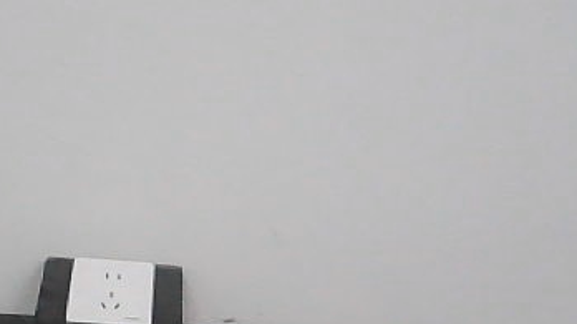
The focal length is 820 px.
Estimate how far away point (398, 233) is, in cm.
88.9
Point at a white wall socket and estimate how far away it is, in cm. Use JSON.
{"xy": [111, 293], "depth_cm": 83.0}
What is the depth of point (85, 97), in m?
0.83
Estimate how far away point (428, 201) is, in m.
0.88
